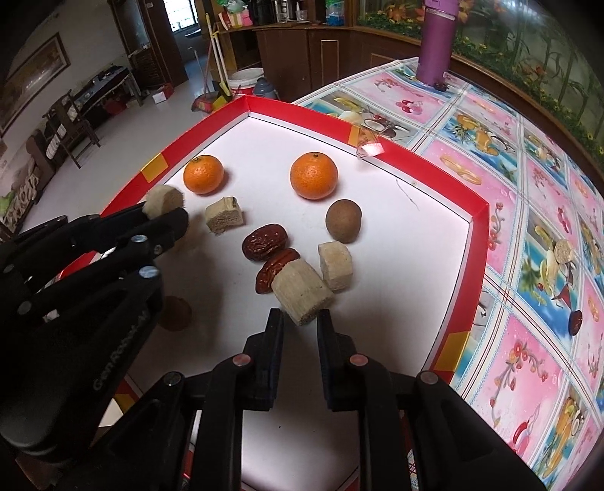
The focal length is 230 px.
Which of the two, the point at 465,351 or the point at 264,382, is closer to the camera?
the point at 264,382

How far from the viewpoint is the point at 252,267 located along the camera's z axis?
0.470 ft

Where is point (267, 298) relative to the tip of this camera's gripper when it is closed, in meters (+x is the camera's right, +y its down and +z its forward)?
(-0.020, -0.011, 0.005)

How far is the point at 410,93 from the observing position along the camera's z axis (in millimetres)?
278

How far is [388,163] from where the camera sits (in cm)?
17.6

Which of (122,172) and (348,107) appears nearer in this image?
(348,107)

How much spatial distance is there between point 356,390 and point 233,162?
0.633ft

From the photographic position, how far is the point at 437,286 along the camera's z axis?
0.137 m

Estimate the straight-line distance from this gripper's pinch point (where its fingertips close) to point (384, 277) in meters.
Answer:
0.059

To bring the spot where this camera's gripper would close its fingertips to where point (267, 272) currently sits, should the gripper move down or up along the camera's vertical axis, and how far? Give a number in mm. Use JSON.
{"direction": "up", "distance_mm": 27}

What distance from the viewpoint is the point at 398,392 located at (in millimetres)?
64

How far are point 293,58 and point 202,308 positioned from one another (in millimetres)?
1520

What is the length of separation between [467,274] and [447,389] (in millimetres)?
104

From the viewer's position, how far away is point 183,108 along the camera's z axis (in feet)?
6.044

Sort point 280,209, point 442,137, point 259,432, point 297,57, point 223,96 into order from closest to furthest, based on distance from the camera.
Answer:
1. point 259,432
2. point 280,209
3. point 442,137
4. point 297,57
5. point 223,96

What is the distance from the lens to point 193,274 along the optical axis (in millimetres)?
142

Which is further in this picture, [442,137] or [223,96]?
[223,96]

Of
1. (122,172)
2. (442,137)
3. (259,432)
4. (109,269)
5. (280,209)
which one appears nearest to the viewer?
(109,269)

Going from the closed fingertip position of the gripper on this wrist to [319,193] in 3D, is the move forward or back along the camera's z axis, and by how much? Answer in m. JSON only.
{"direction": "forward", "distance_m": 0.022}

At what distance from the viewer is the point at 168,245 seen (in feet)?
0.348

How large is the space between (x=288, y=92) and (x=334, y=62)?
409 mm

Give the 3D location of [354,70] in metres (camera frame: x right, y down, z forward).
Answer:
(0.331, -1.103, 1.039)

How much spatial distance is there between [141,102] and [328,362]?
3861 millimetres

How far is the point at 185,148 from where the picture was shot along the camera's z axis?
0.601 feet

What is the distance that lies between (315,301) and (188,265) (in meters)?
0.091

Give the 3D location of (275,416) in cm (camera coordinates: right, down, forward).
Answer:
(-1.3, 8.8, 10.5)

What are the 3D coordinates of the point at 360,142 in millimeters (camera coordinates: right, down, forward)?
(48, -88, 163)
